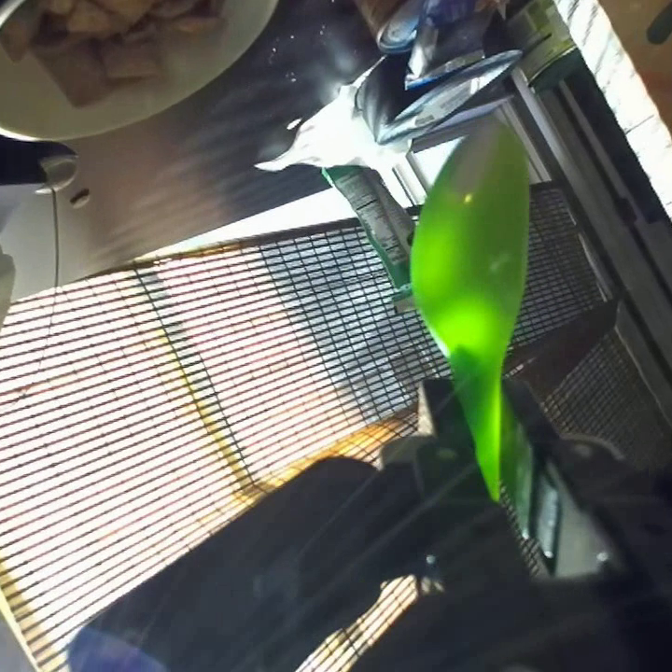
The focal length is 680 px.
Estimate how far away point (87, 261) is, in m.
0.66
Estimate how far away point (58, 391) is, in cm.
108.7
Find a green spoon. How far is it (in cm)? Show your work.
Position in the image: (472, 230)
Edges: (417, 307), (517, 312)
Apparent size = √((517 − 417)² + (312 − 307)²) = 100 px
True size ≈ 2.4 cm
Distance = focal length × true size ÷ apparent size = 680 × 2.4 ÷ 100 = 16.3 cm
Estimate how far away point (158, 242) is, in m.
0.73
